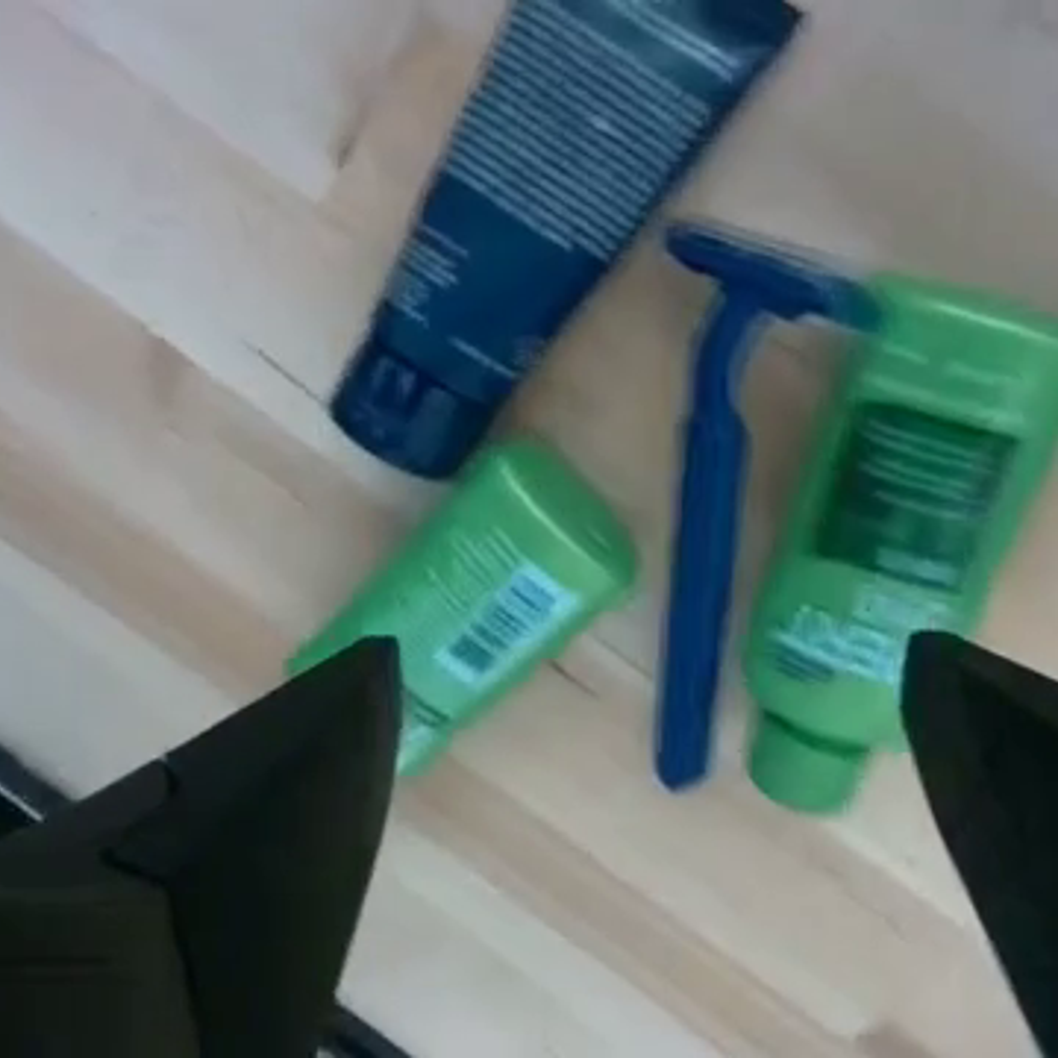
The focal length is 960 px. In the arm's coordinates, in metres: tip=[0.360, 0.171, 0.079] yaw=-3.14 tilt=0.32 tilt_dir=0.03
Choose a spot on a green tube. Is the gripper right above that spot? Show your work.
Green tube: pixel (944, 421)
Going straight down, the gripper lands at: (778, 472)
Gap right in the image ~ 0.027 m
Gap up in the image ~ 0.018 m
Image right, in the arm's axes = (cos(yaw), sin(yaw)) = (cos(-3.14), sin(-3.14)) = (-1.000, -0.002)
Image up, in the arm's axes = (-sin(yaw), cos(yaw)) = (0.002, -1.000)
Move = gap right * image right + gap up * image up = 0.027 * (-1.000, -0.002) + 0.018 * (0.002, -1.000) = (-0.027, -0.018) m
Goal = tip + move = (0.360, 0.171) + (-0.027, -0.018) = (0.333, 0.153) m
Length of the move = sqrt((-0.027)**2 + (-0.018)**2) = 0.032 m
Lined up (within 0.02 m)? 0.032 >= 0.02, so no
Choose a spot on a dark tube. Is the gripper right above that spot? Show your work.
Dark tube: pixel (609, 89)
Going straight down, the gripper lands at: (778, 472)
Gap right in the image ~ -0.032 m
Gap up in the image ~ 0.066 m
Image right, in the arm's axes = (cos(yaw), sin(yaw)) = (cos(-3.14), sin(-3.14)) = (-1.000, -0.002)
Image up, in the arm's axes = (-sin(yaw), cos(yaw)) = (0.002, -1.000)
Move = gap right * image right + gap up * image up = -0.032 * (-1.000, -0.002) + 0.066 * (0.002, -1.000) = (0.032, -0.066) m
Goal = tip + move = (0.360, 0.171) + (0.032, -0.066) = (0.392, 0.105) m
Length of the move = sqrt(0.032**2 + (-0.066)**2) = 0.073 m
Lined up (within 0.02 m)? 0.073 >= 0.02, so no
